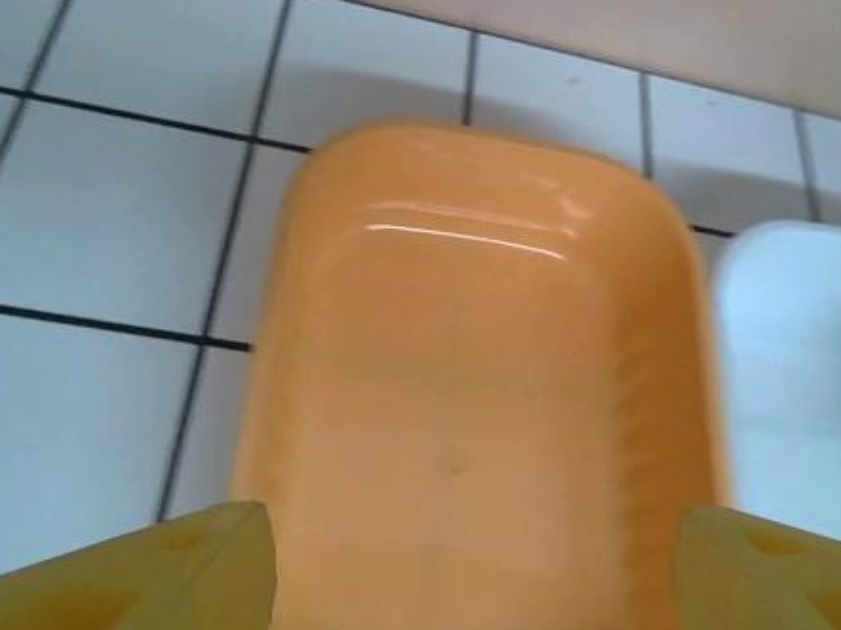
1. Please estimate how far the orange tray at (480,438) lies ahead of the gripper tips along its pointing axis. Use a full sentence.
Moving straight along its axis, the tool tip reaches the level of the orange tray after 176 mm.
2. Which way, and how far, should the hand shift sideways to be centered on the orange tray? Use a full sentence.
The lateral offset of the orange tray from the gripper fingertips is 5 mm right.
